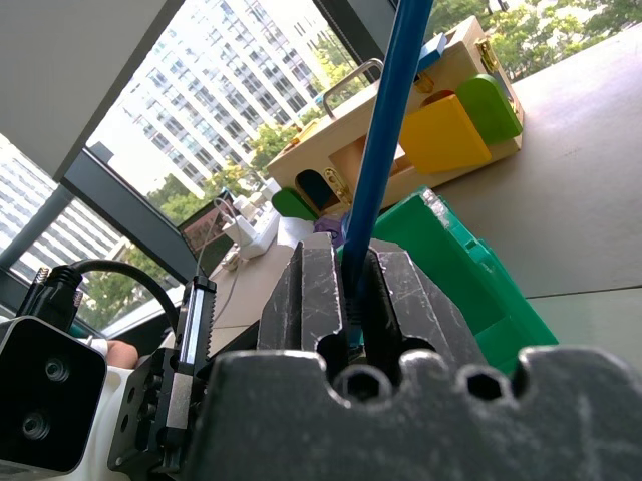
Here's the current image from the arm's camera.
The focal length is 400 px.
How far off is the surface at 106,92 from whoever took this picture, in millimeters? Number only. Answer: 966
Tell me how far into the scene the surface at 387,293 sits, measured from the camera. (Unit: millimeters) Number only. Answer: 75
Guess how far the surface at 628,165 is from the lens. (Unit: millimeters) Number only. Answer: 324
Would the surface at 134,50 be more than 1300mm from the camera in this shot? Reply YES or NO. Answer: NO
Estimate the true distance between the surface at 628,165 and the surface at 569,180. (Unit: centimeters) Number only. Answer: 4.4
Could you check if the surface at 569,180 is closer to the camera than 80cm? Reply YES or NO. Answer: YES
